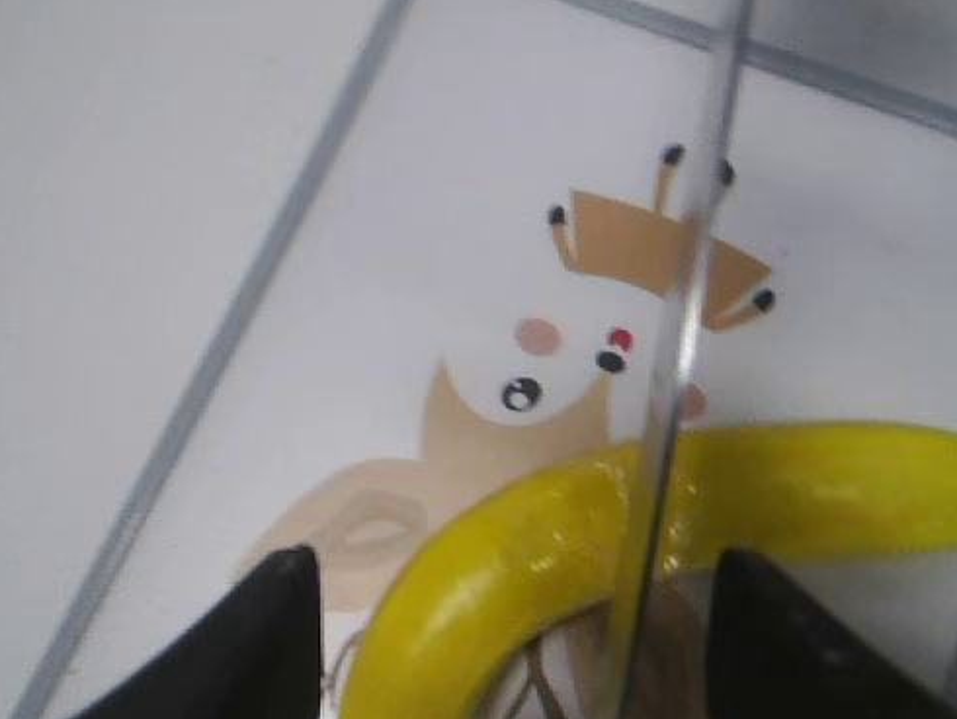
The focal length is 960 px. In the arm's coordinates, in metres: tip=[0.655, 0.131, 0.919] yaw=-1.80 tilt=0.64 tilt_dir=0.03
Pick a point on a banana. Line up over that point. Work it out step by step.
Banana: pixel (522, 561)
Spot straight below the gripper: (602, 628)
Gap right in the picture ~ -0.016 m
Gap up in the picture ~ 0.016 m
Picture right, in the arm's axes = (cos(yaw), sin(yaw)) = (cos(-1.80), sin(-1.80)) = (-0.227, -0.974)
Picture up, in the arm's axes = (-sin(yaw), cos(yaw)) = (0.974, -0.227)
Move = gap right * picture right + gap up * picture up = -0.016 * (-0.227, -0.974) + 0.016 * (0.974, -0.227) = (0.019, 0.012) m
Goal = tip + move = (0.655, 0.131) + (0.019, 0.012) = (0.674, 0.143) m
Length of the move = sqrt(0.019**2 + 0.012**2) = 0.022 m
Lined up before the move (within 0.02 m)? 0.022 >= 0.02, so no
